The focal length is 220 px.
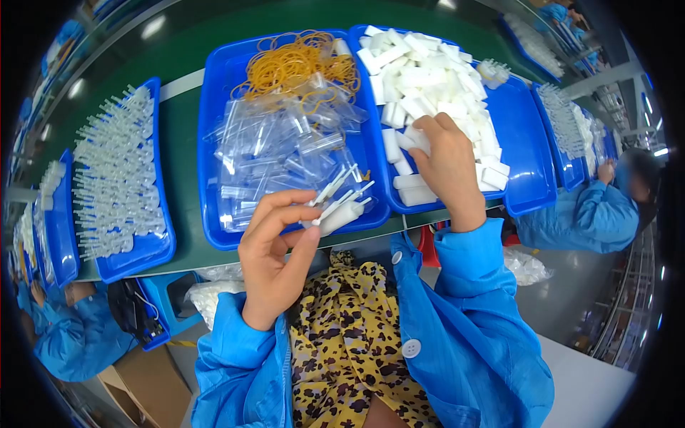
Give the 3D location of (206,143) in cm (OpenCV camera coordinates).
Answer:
(-18.2, -10.0, 24.5)

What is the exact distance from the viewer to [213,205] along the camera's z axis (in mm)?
260

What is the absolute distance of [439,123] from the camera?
9.25 inches

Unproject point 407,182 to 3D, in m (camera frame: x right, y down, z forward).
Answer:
(0.090, -0.047, 0.285)

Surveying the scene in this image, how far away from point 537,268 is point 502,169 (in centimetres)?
77.2

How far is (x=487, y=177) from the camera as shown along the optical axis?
29.7cm

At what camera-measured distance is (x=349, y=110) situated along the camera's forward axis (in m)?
0.278

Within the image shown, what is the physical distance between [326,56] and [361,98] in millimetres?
93

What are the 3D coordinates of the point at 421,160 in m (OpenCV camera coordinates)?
(0.101, -0.071, 0.257)

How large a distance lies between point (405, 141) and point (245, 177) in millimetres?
225

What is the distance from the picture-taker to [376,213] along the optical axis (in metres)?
0.283

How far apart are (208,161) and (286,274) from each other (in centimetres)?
19.1

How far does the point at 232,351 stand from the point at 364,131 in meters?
0.334

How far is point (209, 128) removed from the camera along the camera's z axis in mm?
250

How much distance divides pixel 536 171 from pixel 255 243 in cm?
59.4

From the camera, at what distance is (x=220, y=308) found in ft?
0.763

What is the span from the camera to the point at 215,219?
0.849ft

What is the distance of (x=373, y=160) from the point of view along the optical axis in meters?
0.283
